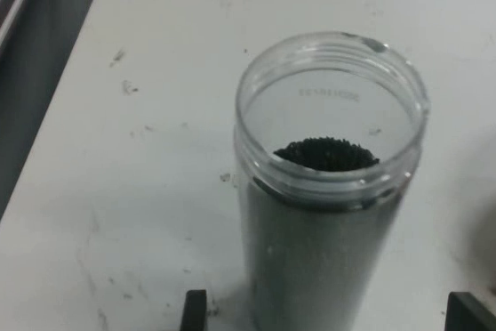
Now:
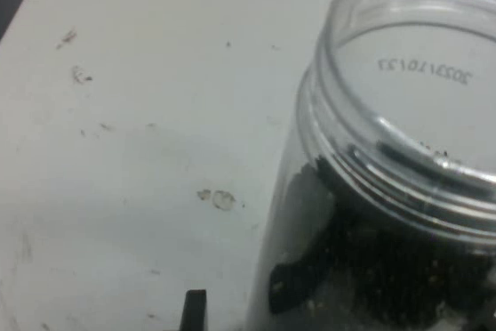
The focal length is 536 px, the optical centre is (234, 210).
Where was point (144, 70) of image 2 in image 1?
[178, 79]
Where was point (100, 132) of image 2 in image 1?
[145, 132]
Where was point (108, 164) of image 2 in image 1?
[151, 158]
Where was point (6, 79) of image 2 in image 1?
[73, 95]
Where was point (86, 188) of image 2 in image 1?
[136, 177]
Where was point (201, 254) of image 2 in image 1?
[223, 225]
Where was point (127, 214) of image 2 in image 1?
[167, 196]
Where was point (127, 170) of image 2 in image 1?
[166, 162]
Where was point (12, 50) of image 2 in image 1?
[75, 70]
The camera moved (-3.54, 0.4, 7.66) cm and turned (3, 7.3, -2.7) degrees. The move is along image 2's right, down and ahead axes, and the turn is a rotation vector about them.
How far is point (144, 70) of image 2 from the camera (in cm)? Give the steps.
Same point in image 1: (178, 79)
Lens distortion: small
Corrected for the turn = (178, 79) rotated by (-3, -7.3, 2.7) degrees = (114, 102)
Shift in y = 102 − 70 = 32 px
Pixels from centre = 102 − 210 = -108 px
Depth = (focal length × move down − pixels from centre × move ahead) / shift = (536 × 0.4 − (-108) × 7.66) / 32 = (214.4 − (-827.28)) / 32 = 1041.68 / 32 = 32.6 cm
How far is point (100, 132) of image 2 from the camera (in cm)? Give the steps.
Same point in image 1: (145, 132)
Lens distortion: small
Corrected for the turn = (145, 132) rotated by (-3, -7.3, 2.7) degrees = (77, 153)
Shift in x = 77 − 100 = -23 px
Pixels from centre = 77 − 234 = -157 px
Depth = (focal length × move right − pixels from centre × move ahead) / shift = (536 × (-3.54) − (-157) × 7.66) / (-23) = (-1897.44 − (-1202.62)) / (-23) = -694.82 / (-23) = 30.2 cm
